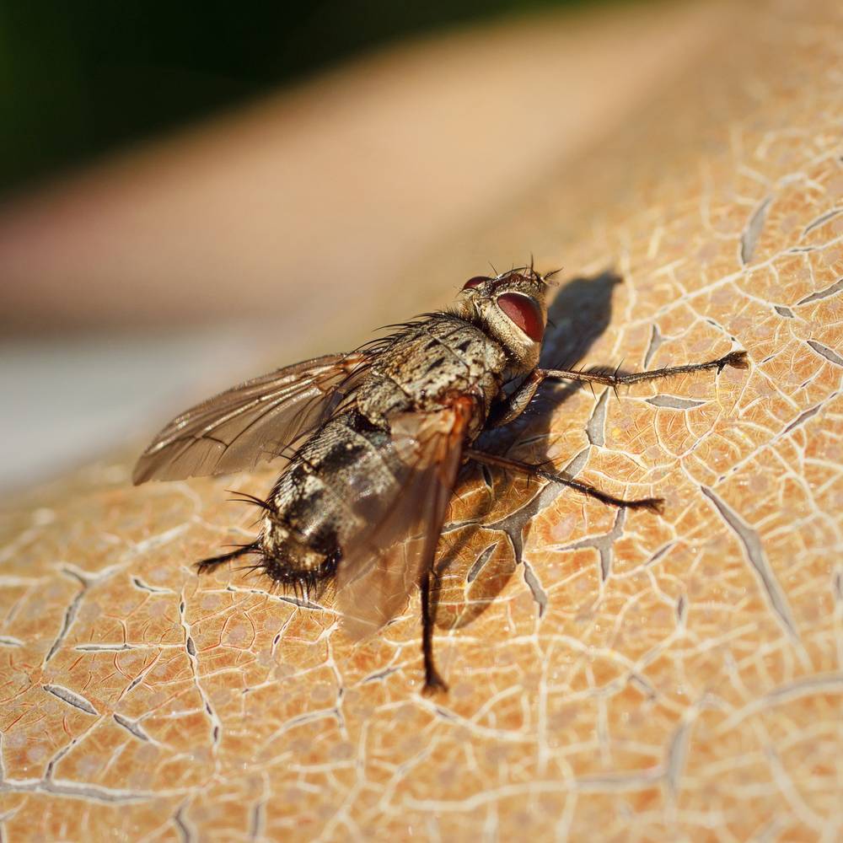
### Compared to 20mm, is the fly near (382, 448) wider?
no

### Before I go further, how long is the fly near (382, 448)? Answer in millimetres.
14

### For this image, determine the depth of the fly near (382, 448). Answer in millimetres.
32

